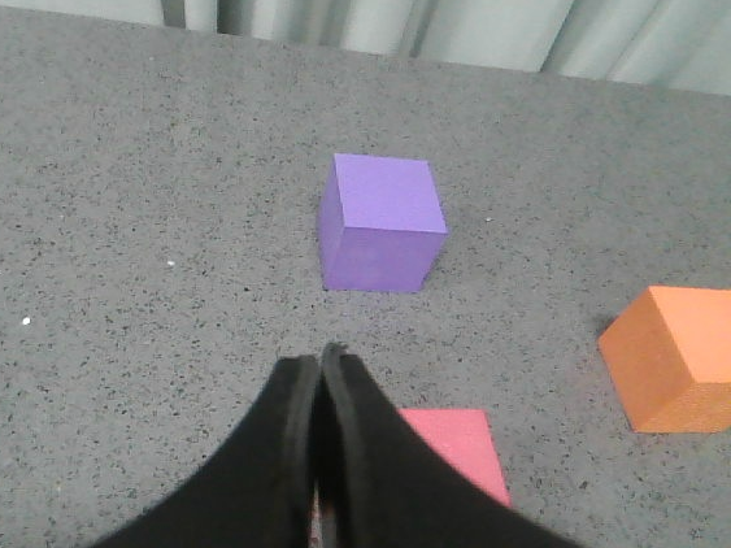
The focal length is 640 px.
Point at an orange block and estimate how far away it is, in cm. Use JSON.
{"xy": [666, 349], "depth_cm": 34.5}
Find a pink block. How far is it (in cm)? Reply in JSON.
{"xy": [458, 434], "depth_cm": 28.2}
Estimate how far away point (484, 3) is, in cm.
56.4
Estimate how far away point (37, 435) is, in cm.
30.8
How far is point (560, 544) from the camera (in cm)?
6.3
